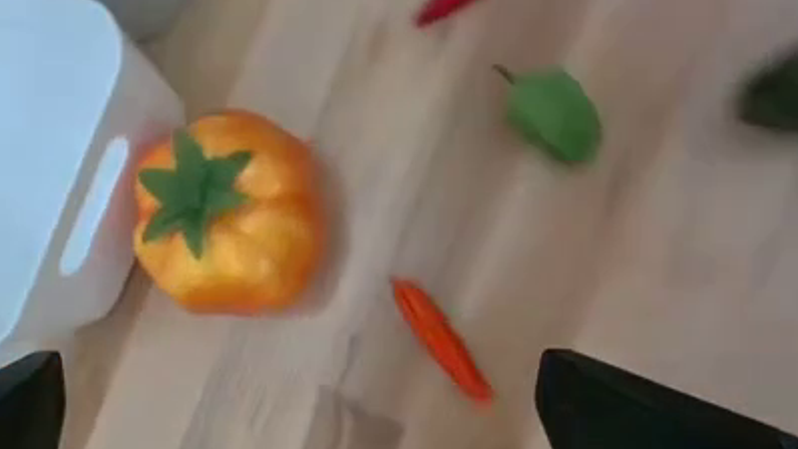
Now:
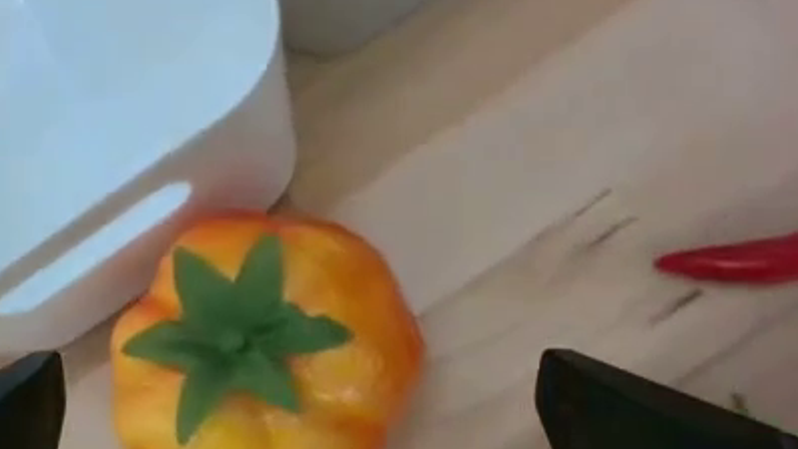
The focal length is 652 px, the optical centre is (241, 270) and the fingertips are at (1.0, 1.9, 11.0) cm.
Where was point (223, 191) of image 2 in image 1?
[147, 131]
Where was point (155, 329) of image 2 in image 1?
[152, 220]
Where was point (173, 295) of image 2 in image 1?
[151, 198]
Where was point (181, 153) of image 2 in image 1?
[105, 119]
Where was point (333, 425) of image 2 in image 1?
[273, 202]
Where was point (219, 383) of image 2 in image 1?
[200, 221]
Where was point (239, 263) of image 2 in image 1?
[173, 157]
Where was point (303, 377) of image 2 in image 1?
[242, 188]
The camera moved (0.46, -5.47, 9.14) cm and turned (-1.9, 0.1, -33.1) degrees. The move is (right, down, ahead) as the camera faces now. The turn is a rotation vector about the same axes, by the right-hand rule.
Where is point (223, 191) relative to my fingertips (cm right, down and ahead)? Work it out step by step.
Same point in image 1: (147, 131)
Lens distortion: small
With the camera's turn undone = (147, 131) rotated by (1.9, -0.1, 33.1) degrees = (243, 80)
Parallax in y = 80 - 191 = -111 px
Pixels from centre = 80 - 270 = -190 px
Depth = (focal length × move down - pixels from centre × move ahead) / parallax = (652 × (-5.47) - (-190) × 9.14) / (-111) = (-3566.44 - (-1736.6)) / (-111) = -1829.84 / (-111) = 16.5 cm
Right of the camera = (x - centre x) × depth / focal length = (223 - 241) × 16.5 / 652 = -0.5 cm
Down from the camera = (y - centre y) × depth / focal length = (191 - 270) × 16.5 / 652 = -2.0 cm
From the fingertips = (right, down, depth) - fingertips = (-0.5, -2.0, 16.5) - (1.0, 1.9, 11.0) = (-1.5, -3.9, 5.5) cm
Between the fingers? no
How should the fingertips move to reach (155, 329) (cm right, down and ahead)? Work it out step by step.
Same point in image 1: (152, 220)
Lens distortion: small
With the camera's turn undone = (152, 220) rotated by (1.9, -0.1, 33.1) degrees = (199, 158)
Parallax in y = 158 - 329 = -171 px
Pixels from centre = 158 - 270 = -112 px
Depth = (focal length × move down - pixels from centre × move ahead) / parallax = (652 × (-5.47) - (-112) × 9.14) / (-171) = (-3566.44 - (-1023.68)) / (-171) = -2542.76 / (-171) = 14.9 cm
Right of the camera = (x - centre x) × depth / focal length = (155 - 241) × 14.9 / 652 = -2.0 cm
Down from the camera = (y - centre y) × depth / focal length = (329 - 270) × 14.9 / 652 = 1.3 cm
From the fingertips = (right, down, depth) - fingertips = (-2.0, 1.3, 14.9) - (1.0, 1.9, 11.0) = (-3.0, -0.6, 3.9) cm
Between the fingers? no
